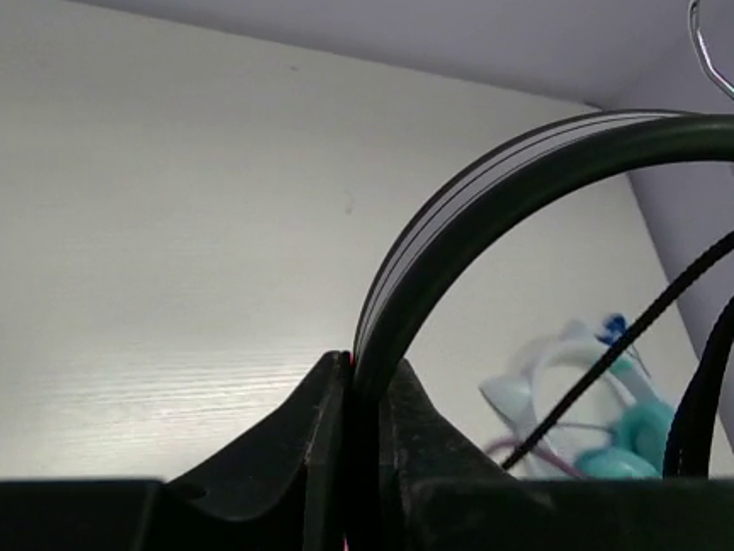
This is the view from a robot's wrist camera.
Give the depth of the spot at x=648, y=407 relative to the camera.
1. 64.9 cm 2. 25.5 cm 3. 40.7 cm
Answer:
1
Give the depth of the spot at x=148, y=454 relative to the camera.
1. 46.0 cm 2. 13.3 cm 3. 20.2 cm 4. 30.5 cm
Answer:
1
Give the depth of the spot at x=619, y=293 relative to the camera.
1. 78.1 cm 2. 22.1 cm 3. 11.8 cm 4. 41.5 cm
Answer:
1
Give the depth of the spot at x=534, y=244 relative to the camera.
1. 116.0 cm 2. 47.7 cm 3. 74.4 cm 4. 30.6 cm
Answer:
3
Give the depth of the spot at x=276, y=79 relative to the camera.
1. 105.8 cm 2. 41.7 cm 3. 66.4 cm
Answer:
3
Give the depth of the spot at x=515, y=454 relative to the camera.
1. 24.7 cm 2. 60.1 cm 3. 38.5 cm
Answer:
2
